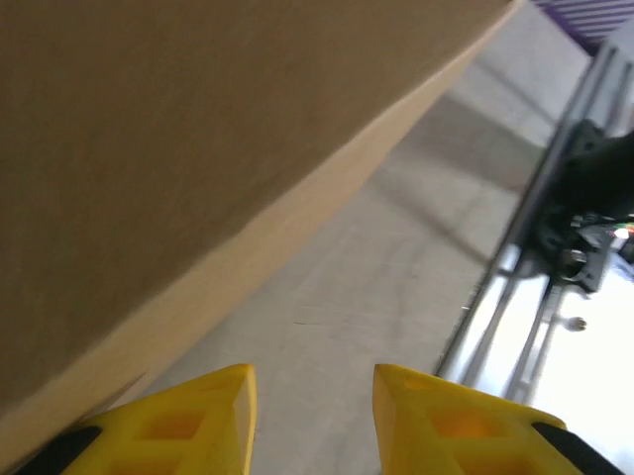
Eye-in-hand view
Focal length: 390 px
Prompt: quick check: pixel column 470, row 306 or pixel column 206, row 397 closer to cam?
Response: Pixel column 206, row 397

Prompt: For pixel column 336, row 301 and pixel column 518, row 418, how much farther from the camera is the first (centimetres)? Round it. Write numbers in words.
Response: Fifteen centimetres

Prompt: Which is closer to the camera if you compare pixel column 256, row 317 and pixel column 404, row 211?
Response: Pixel column 256, row 317

